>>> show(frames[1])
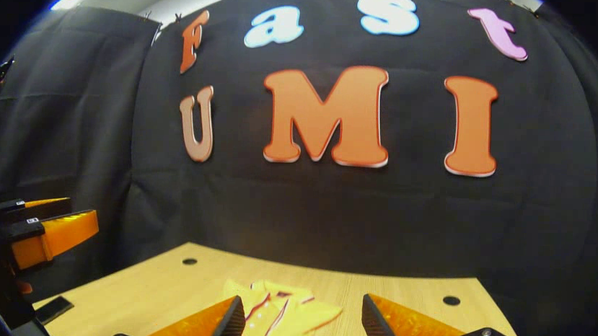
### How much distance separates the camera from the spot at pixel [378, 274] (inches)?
25.5 inches

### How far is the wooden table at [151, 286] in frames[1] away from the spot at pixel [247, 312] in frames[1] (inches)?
12.7 inches

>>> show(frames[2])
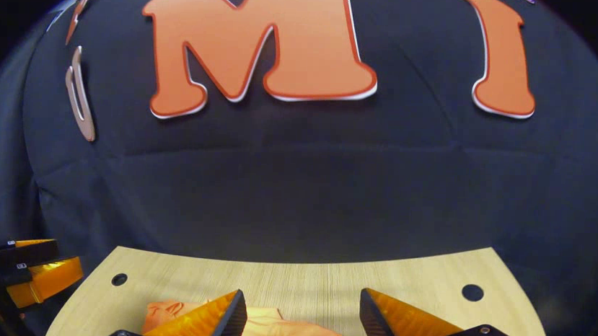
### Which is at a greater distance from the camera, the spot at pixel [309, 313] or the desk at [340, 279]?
the desk at [340, 279]

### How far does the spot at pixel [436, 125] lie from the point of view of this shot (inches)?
12.0 inches

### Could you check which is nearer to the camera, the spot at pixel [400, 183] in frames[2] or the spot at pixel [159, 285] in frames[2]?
the spot at pixel [400, 183] in frames[2]

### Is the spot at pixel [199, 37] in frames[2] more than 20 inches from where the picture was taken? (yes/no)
no

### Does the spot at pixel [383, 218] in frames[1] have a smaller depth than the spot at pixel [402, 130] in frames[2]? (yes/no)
no

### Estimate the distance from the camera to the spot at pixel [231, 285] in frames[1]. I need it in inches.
21.5 inches

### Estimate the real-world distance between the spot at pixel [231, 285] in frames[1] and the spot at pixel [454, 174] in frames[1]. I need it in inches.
28.0 inches

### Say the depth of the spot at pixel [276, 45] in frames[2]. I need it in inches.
11.1 inches

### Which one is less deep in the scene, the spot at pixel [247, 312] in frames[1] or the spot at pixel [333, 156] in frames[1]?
the spot at pixel [247, 312] in frames[1]

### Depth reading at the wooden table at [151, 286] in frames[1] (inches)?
19.3 inches

